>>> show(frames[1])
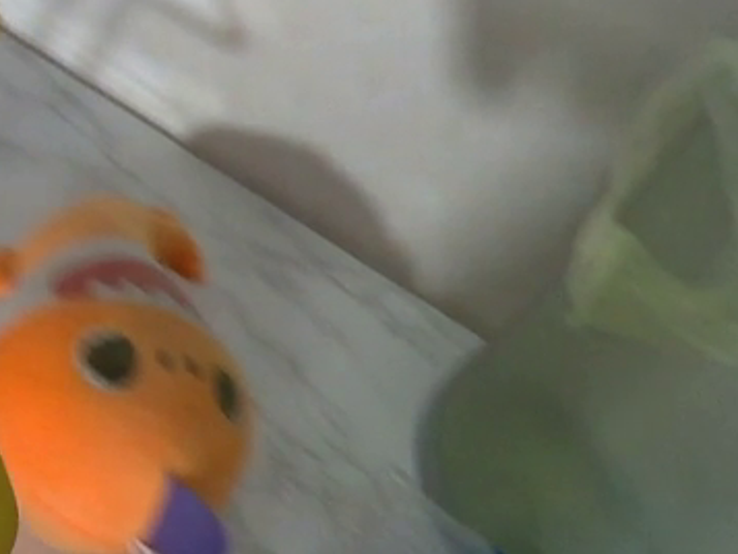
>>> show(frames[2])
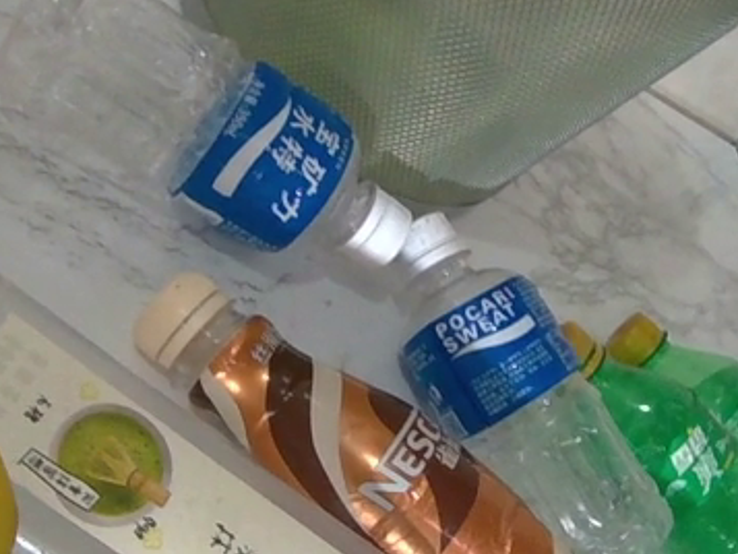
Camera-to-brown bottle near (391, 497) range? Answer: approx. 0.253 metres
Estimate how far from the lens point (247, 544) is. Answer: approx. 0.210 metres
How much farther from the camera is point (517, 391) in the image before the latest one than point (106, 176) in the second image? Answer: 0.134 metres
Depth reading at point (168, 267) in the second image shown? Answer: approx. 0.307 metres
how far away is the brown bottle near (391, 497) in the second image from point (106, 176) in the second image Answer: approx. 0.160 metres
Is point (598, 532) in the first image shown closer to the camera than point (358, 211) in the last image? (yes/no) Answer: no
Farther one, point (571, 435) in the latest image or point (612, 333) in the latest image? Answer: point (612, 333) in the latest image
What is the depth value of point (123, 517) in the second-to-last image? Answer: approx. 0.285 metres
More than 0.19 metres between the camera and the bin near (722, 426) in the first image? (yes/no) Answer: yes
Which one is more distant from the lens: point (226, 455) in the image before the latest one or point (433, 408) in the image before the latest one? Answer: point (433, 408) in the image before the latest one
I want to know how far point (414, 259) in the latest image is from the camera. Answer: approx. 0.341 metres
